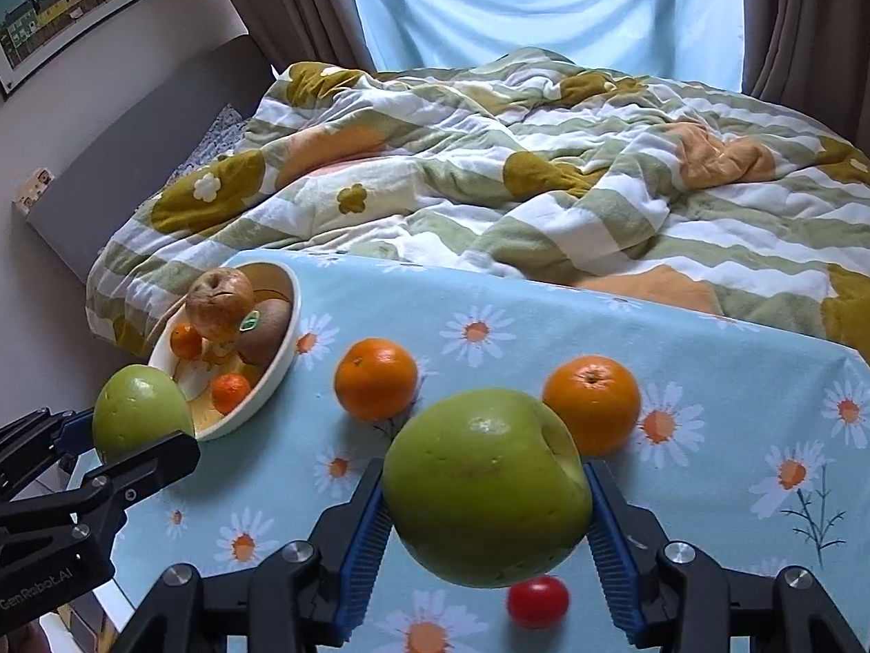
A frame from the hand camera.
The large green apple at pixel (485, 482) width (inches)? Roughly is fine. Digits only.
2

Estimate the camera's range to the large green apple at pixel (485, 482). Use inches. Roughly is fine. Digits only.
3

